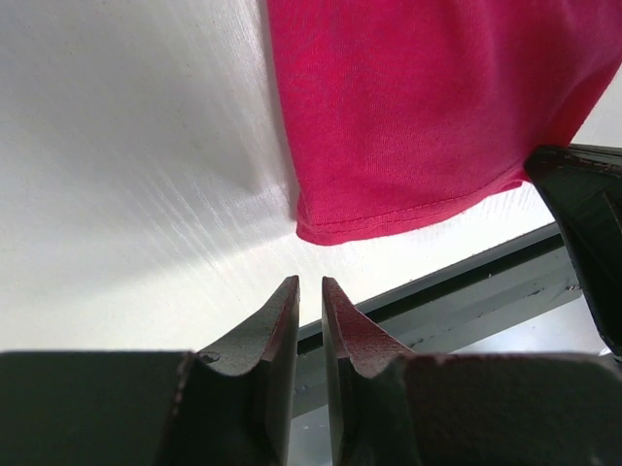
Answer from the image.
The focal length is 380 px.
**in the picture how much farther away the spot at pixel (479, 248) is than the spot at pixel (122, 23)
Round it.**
15 centimeters

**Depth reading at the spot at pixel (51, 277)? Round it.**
15 centimeters

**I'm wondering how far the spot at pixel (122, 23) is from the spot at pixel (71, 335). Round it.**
15 centimeters

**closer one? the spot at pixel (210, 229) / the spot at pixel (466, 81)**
The spot at pixel (466, 81)

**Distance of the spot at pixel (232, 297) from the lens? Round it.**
20 centimeters

